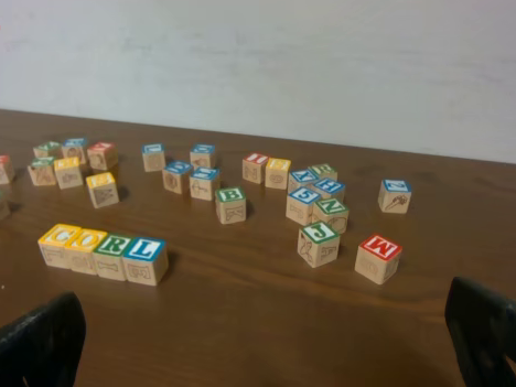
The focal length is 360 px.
The wooden block at pixel [377, 250] less wide than 60 mm? Format: JSON
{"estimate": true}

At what distance from the camera does the wooden block at pixel [377, 250] appear in mm? No need to be exact. Format: JSON
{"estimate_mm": 331}

